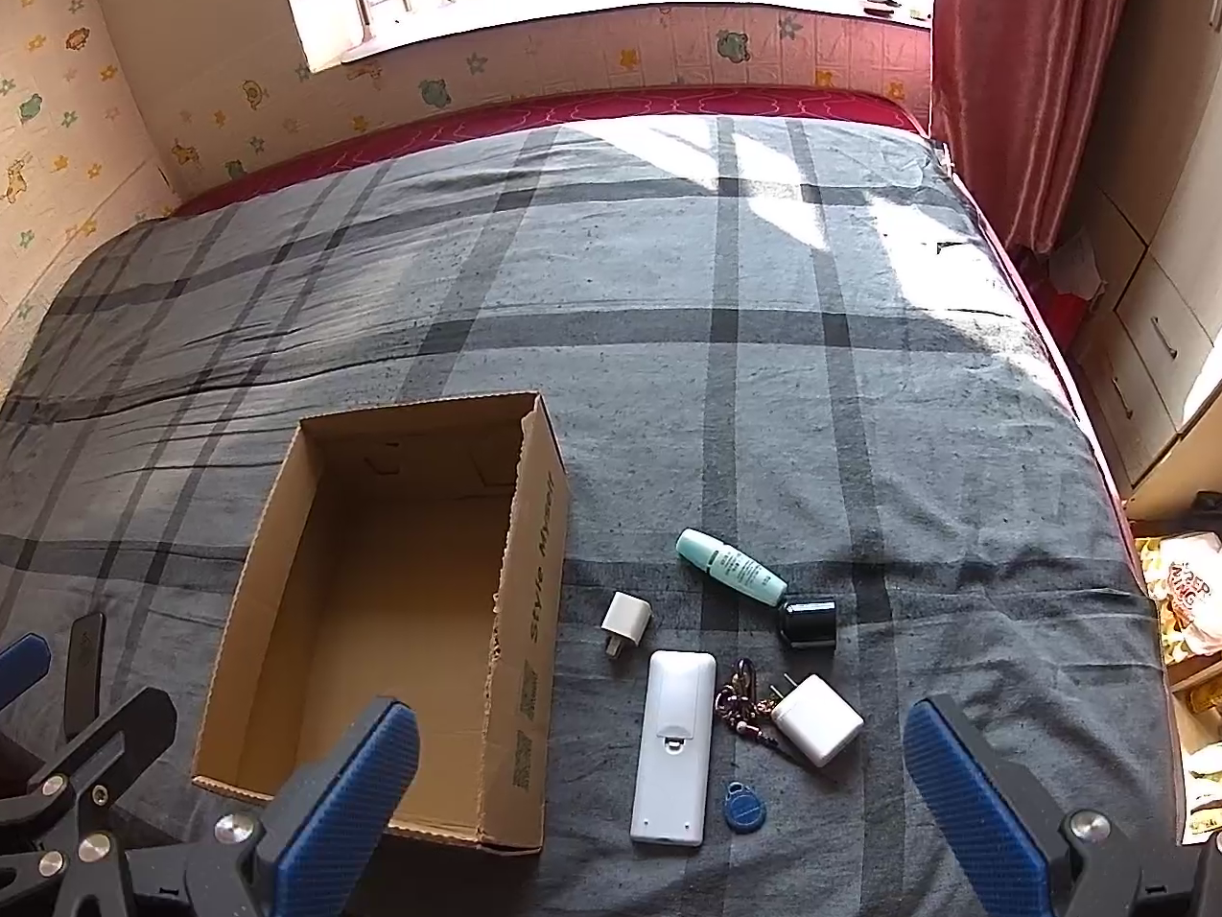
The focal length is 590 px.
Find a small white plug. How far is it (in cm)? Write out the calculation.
Location: (626, 620)
Opposite edges: (610, 657), (636, 597)
Size in the image = √((636 − 610)² + (657 − 597)²) = 65 px
Real size ≈ 4.6 cm
Distance = focal length × real size / size in the image = 590 × 4.6 / 65 = 41.8 cm
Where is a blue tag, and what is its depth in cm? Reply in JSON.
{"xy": [743, 811], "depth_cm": 35.1}
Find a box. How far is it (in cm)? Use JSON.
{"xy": [408, 551], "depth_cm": 47.1}
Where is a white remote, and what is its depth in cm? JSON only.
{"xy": [679, 689], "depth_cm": 39.1}
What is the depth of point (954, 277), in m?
0.603
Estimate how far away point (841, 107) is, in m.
0.952
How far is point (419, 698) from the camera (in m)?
0.407
